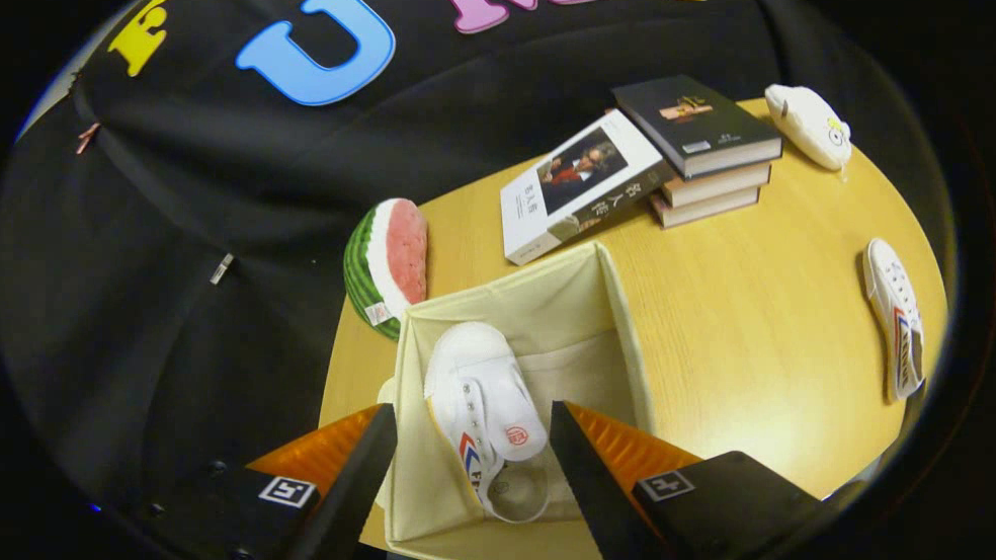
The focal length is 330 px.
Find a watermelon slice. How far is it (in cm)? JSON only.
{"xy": [383, 261], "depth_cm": 49.9}
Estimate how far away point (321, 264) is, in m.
0.921
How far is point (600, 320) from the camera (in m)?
0.333
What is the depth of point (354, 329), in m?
0.618
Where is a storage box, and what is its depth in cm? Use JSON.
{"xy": [554, 305], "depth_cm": 31.4}
